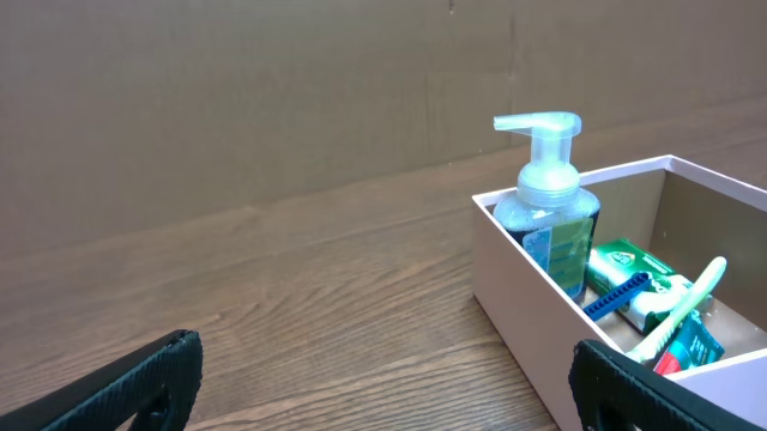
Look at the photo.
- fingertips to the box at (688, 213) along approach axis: 227mm
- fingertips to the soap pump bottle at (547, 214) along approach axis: 180mm
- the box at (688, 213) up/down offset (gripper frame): 71mm down
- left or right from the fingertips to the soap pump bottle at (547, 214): right
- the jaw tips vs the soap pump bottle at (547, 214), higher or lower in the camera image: lower
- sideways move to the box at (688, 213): 260mm right
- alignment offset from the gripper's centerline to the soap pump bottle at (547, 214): 117mm right, 49mm down
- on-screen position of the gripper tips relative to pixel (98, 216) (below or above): below
